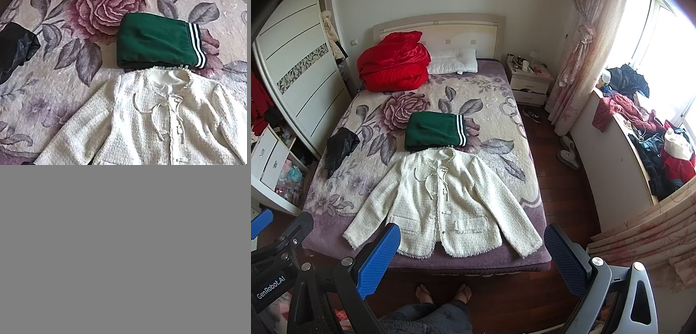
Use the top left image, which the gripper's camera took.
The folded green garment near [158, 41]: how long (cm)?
32.3 cm
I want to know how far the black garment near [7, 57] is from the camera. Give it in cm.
88.9 cm
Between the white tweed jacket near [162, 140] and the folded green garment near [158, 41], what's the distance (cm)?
36.3 cm
